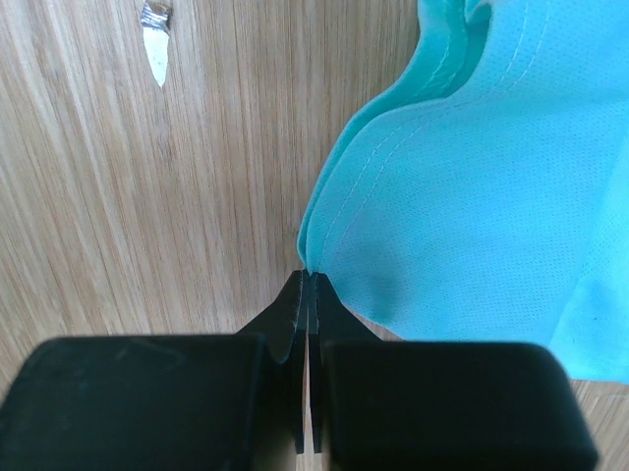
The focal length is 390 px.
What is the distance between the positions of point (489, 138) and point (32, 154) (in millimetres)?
148

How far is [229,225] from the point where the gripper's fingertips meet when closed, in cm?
3.7

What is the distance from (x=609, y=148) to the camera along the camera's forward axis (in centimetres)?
13.4

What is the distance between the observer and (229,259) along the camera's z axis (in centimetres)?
14.7

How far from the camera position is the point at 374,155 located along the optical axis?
0.13m

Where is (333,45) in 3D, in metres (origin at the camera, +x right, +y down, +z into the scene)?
(0.005, -0.058, 0.118)

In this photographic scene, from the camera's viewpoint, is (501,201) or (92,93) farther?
(501,201)

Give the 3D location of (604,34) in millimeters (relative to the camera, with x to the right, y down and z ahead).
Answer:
(83, -57, 109)

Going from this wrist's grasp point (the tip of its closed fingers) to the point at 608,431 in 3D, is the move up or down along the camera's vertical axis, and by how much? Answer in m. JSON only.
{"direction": "down", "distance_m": 0.107}

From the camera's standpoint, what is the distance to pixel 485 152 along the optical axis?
132 mm

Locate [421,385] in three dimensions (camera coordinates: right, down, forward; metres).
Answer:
(0.009, 0.013, 0.032)

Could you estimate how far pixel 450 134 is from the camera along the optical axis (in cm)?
12.7

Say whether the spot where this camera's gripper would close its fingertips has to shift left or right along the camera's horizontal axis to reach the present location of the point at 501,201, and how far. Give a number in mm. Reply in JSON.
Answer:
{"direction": "right", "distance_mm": 72}

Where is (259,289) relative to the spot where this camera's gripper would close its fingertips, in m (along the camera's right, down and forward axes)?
(-0.020, 0.004, 0.006)

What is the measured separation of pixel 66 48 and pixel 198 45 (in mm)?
37

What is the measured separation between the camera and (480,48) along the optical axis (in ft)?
0.35

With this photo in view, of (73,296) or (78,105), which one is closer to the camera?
(78,105)

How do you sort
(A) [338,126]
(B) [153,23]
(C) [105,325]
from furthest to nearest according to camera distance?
1. (C) [105,325]
2. (A) [338,126]
3. (B) [153,23]

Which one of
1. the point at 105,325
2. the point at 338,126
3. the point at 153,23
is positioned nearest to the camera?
the point at 153,23

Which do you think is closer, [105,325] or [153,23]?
[153,23]

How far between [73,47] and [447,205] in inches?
5.08

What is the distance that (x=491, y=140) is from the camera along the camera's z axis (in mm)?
129

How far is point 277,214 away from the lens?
0.463 ft

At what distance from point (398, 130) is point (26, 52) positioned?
0.366 feet

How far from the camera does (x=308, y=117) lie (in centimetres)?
12.7

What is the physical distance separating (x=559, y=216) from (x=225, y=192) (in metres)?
0.13

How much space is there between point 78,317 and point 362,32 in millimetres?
147
